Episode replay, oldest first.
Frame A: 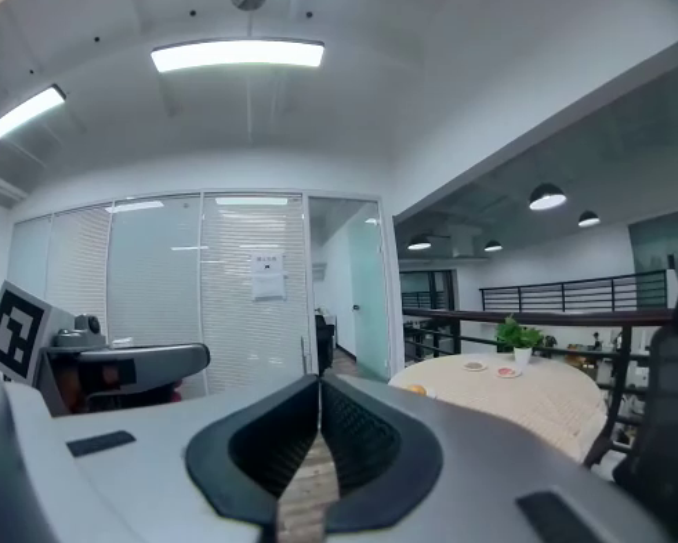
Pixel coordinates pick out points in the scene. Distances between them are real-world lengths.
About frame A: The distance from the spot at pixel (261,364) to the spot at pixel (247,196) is 1.77 m.
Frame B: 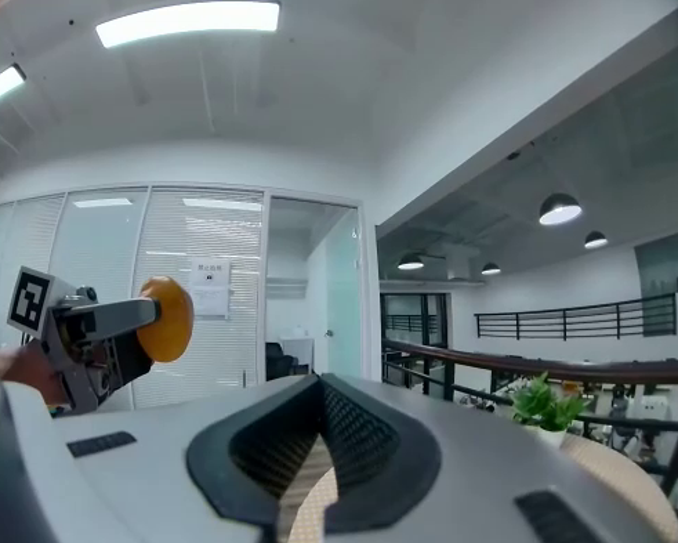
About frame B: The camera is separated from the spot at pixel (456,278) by 4.76 m.
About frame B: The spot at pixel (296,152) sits 1.99 m from the camera.
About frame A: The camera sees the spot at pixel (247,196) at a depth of 2.05 m.
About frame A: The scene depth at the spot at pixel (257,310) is 1.94 m.
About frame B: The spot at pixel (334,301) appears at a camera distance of 2.53 m.
